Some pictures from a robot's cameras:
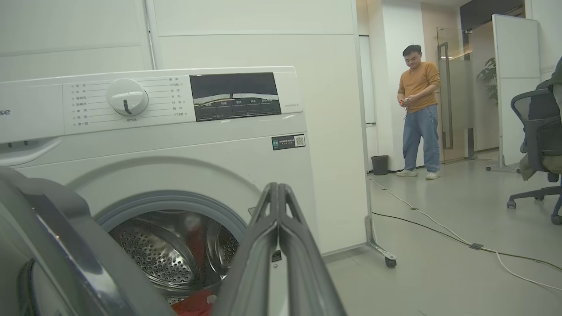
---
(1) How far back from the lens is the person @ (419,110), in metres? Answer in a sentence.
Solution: From the lens, the person @ (419,110) is about 2.51 m away.
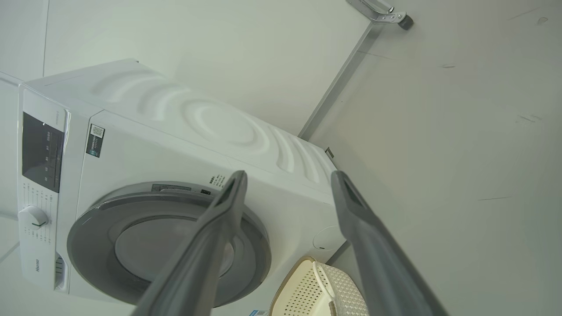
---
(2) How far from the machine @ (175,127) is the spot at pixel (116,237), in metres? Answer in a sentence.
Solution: The vector from the spot at pixel (116,237) to the machine @ (175,127) has a length of 0.30 m.
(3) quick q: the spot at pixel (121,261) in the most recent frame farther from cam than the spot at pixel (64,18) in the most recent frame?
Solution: Nope
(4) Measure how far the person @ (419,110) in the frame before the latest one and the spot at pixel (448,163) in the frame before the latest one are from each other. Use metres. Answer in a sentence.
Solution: The distance from the person @ (419,110) in the frame before the latest one to the spot at pixel (448,163) in the frame before the latest one is 1.52 m.
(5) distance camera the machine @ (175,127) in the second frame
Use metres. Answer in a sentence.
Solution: The machine @ (175,127) in the second frame lies at roughly 0.48 m from the camera.
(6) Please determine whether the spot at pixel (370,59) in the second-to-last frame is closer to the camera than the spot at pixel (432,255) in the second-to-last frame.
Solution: Nope
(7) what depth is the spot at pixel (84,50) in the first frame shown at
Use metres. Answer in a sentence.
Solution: The distance between the lens and the spot at pixel (84,50) in the first frame shown is 0.63 m.
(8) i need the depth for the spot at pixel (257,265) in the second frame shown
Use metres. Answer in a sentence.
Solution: Relative to the camera, the spot at pixel (257,265) in the second frame shown sits at a depth of 0.59 m.
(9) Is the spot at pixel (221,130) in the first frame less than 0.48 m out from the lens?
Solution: Yep
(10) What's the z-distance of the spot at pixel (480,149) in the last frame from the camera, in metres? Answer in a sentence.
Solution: The range from the camera to the spot at pixel (480,149) in the last frame is 0.42 m.
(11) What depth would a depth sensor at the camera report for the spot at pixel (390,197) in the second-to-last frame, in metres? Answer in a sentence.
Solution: The scene depth at the spot at pixel (390,197) in the second-to-last frame is 2.15 m.
